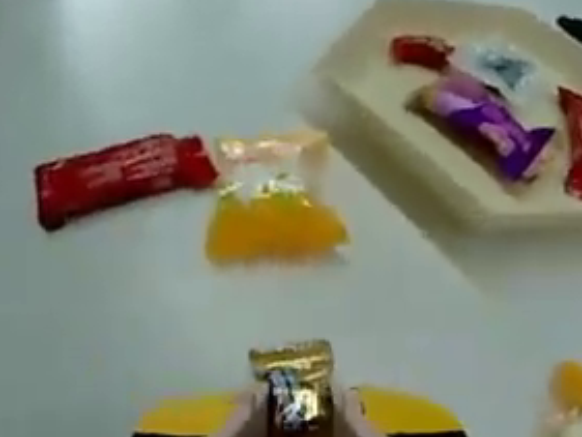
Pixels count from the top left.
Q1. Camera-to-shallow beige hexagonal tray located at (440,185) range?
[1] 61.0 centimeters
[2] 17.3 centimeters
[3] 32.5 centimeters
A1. [2]

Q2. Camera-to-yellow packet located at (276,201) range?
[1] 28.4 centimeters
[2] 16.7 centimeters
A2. [2]

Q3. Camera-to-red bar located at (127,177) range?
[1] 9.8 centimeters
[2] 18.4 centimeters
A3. [2]

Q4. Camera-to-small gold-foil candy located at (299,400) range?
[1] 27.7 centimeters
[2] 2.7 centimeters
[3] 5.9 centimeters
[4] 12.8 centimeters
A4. [4]

